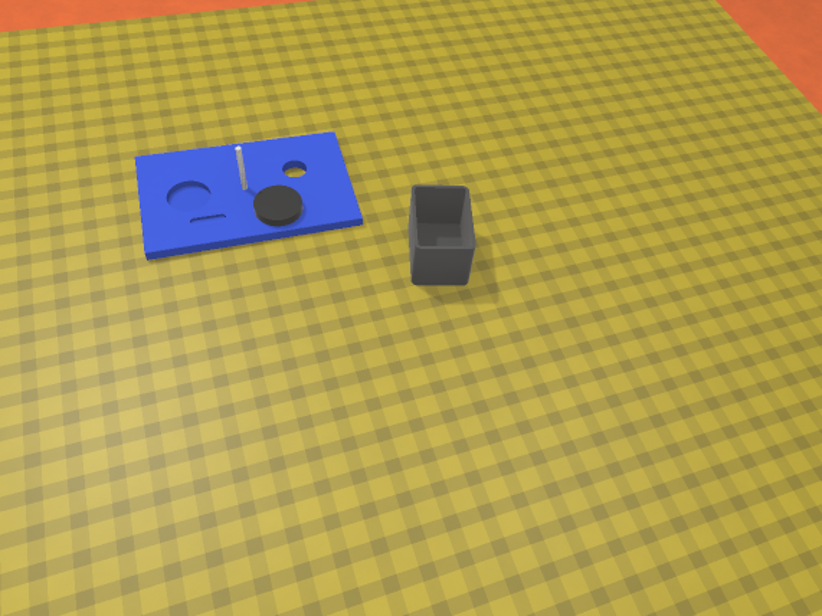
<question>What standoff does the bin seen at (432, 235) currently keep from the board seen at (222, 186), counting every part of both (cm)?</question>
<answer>4.0 cm</answer>
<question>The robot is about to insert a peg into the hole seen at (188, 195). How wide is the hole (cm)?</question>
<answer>3.6 cm</answer>
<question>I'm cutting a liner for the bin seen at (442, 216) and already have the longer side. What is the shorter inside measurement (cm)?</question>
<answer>4.4 cm</answer>
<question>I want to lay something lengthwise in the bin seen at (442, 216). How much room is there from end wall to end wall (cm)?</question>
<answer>6.4 cm</answer>
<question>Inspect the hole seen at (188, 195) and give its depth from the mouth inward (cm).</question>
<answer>0.7 cm</answer>
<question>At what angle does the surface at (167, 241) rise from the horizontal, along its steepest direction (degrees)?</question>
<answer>1 degree</answer>
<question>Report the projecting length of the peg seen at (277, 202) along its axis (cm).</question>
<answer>0.8 cm</answer>
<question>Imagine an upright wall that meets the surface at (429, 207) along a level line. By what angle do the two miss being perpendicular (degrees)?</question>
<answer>90 degrees</answer>
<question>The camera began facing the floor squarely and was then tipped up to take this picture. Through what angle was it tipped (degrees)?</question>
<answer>35 degrees</answer>
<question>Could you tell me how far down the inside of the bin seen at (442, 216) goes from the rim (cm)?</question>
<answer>4.6 cm</answer>
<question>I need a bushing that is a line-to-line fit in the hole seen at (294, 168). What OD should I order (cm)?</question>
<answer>2.2 cm</answer>
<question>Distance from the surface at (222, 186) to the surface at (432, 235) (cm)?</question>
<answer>18.9 cm</answer>
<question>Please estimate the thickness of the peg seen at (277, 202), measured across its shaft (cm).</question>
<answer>4.1 cm</answer>
